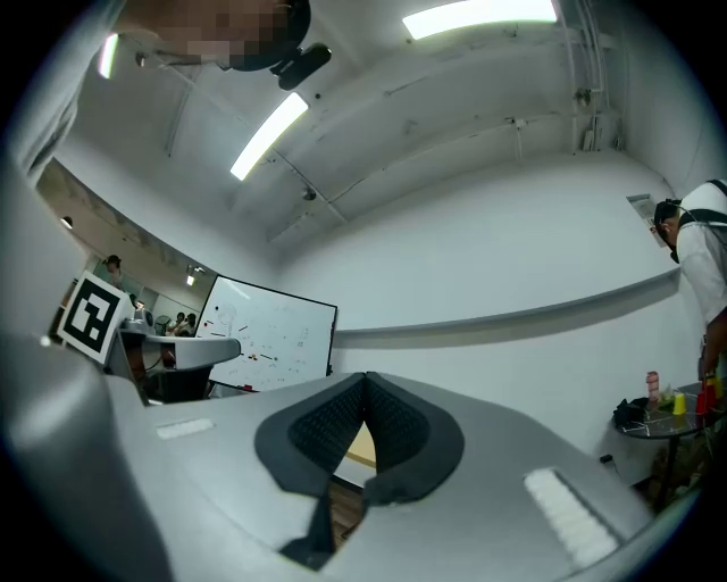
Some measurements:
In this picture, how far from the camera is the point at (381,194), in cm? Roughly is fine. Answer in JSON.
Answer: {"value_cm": 195}
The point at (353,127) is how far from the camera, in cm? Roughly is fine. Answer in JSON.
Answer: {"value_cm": 142}
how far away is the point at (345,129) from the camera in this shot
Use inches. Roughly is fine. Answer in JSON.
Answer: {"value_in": 57}
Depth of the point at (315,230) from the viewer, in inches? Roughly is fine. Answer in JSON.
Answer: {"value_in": 103}
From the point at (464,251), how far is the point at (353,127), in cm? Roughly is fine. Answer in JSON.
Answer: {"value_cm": 168}
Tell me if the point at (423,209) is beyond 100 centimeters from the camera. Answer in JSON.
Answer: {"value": true}
